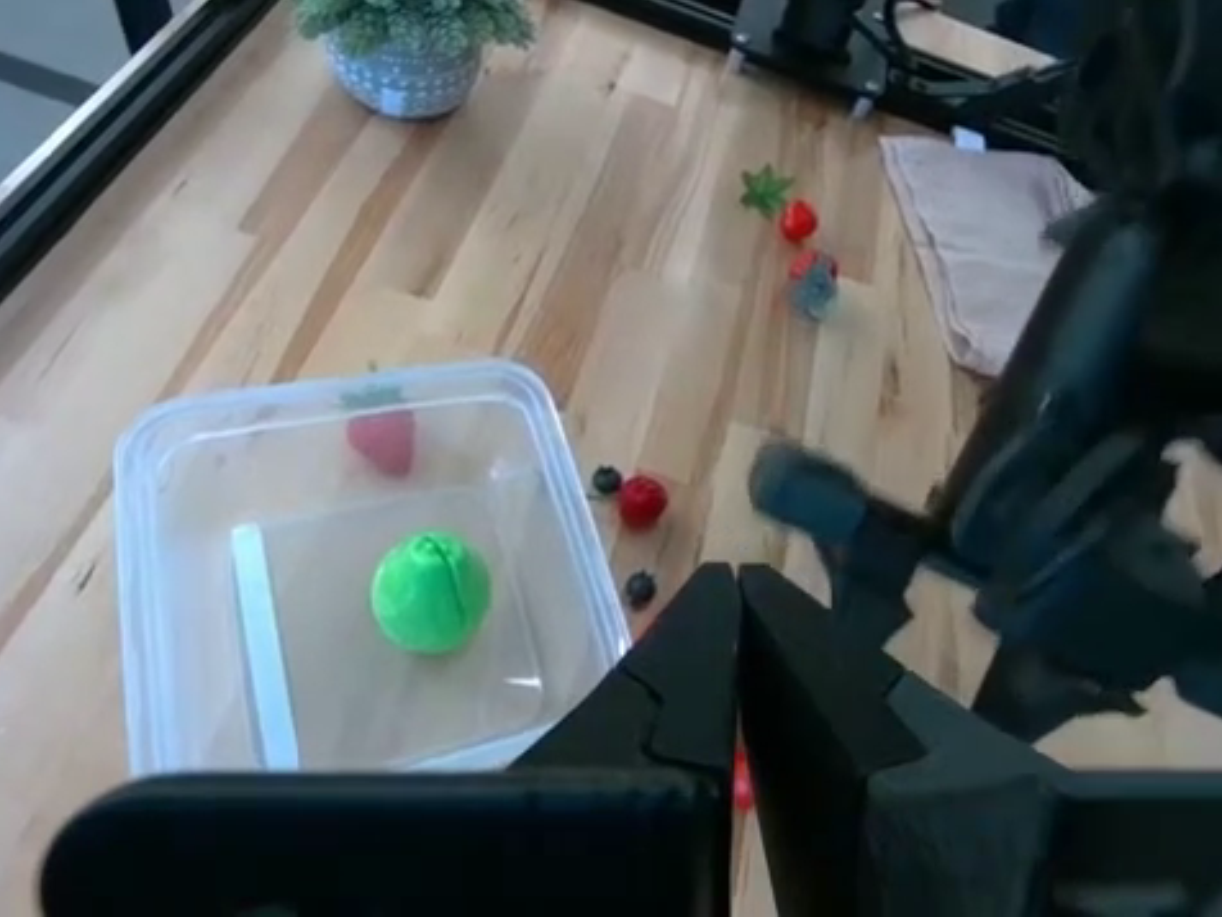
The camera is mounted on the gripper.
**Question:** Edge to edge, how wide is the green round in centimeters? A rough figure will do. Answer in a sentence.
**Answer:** For the green round, the width is 5 centimetres.

